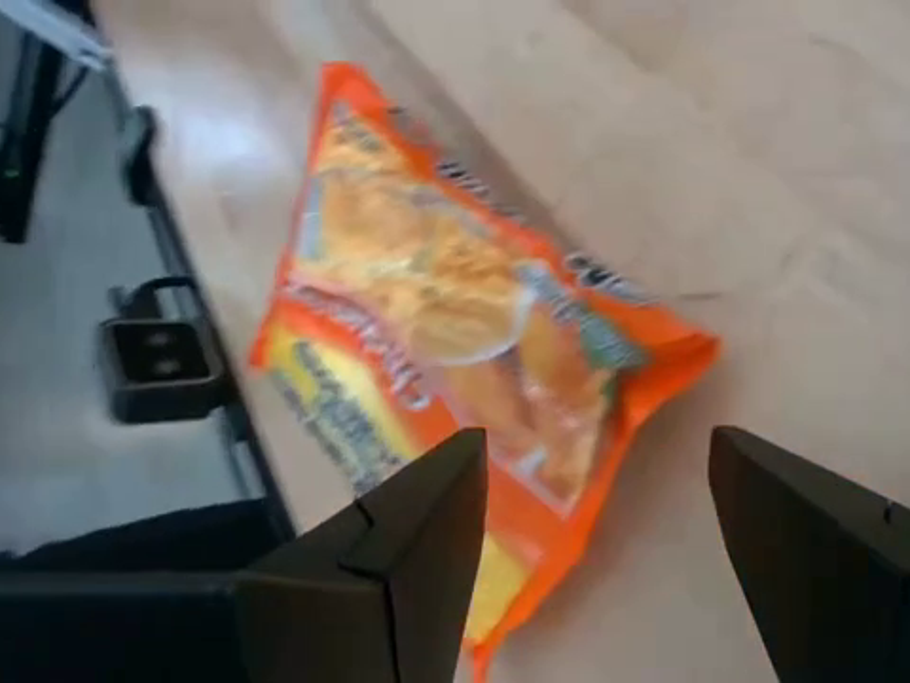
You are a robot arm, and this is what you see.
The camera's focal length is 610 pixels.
Prompt: Where does the orange snack bag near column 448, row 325 sit, left or right, with respect to the gripper?
Response: Left.

Prompt: how far ahead along the gripper direction is the orange snack bag
Round it.
Response: 5 cm.

